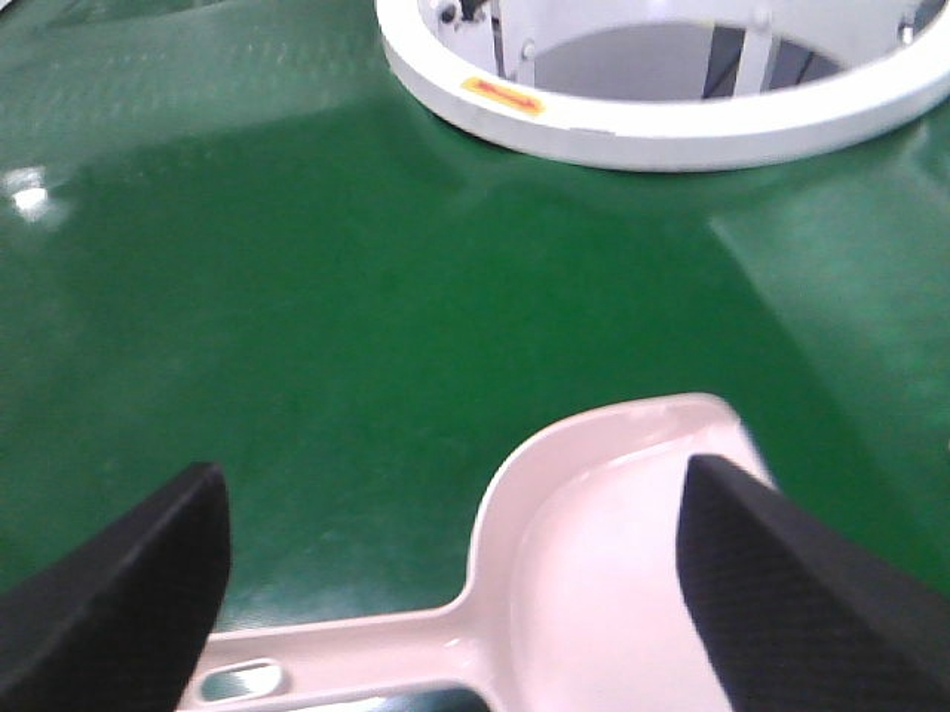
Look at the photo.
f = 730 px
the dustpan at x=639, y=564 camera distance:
14.6 in.
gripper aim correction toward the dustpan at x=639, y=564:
3.8 in to the right, 6.9 in down.
